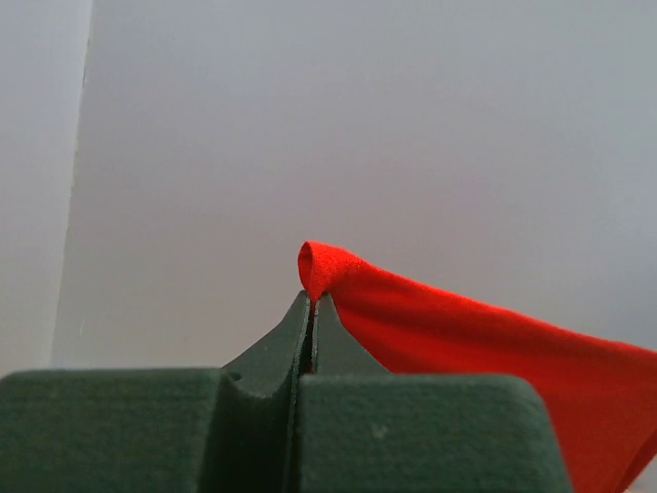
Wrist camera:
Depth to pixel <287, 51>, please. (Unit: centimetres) around 55.3 centimeters
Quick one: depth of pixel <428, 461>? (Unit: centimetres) around 2.9 centimeters
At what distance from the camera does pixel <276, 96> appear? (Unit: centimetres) around 57.6 centimeters
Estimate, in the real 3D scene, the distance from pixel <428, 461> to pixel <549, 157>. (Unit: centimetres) around 74.5 centimeters
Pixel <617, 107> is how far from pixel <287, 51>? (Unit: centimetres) around 52.8 centimeters
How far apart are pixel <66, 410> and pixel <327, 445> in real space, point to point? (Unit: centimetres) around 2.1 centimeters
